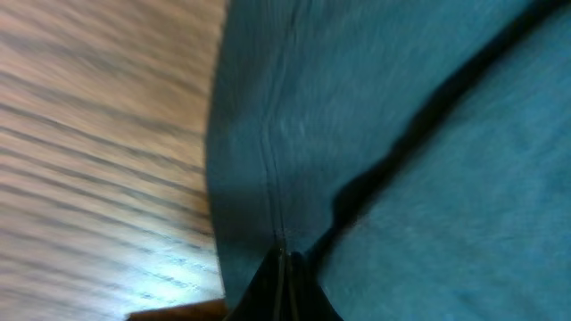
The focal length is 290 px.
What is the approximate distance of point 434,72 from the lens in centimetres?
10.1

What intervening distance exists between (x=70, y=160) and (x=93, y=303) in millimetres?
51

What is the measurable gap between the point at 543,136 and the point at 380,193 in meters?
0.070

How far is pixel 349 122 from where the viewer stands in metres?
0.100

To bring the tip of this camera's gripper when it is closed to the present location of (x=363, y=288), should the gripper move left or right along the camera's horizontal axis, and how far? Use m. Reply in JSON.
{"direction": "right", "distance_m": 0.032}

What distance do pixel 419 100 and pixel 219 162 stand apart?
74 mm

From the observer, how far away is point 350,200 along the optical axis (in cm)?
10.7

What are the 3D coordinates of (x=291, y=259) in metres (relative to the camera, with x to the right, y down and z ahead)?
(0.001, 0.028, 0.083)

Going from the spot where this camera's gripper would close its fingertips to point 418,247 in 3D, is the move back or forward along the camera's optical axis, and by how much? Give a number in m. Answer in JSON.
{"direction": "forward", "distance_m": 0.020}

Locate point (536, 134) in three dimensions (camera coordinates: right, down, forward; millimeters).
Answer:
(98, -11, 112)

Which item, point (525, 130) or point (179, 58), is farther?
point (525, 130)

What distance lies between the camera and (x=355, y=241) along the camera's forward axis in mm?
110

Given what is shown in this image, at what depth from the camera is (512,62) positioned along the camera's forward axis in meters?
0.104

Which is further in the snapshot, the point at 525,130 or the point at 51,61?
the point at 525,130

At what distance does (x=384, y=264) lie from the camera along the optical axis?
4.50 inches

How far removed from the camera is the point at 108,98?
8.6 cm

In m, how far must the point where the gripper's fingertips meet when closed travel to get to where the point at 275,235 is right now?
0.012

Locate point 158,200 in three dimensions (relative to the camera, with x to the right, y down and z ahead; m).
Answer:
(-0.042, 0.013, 0.095)

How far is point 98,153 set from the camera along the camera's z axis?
89 millimetres

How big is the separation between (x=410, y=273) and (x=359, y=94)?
7.6 cm

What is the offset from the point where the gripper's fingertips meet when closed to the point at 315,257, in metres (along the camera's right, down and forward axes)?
(0.012, 0.003, 0.014)

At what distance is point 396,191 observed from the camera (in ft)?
0.355

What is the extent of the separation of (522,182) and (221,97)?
0.123 meters
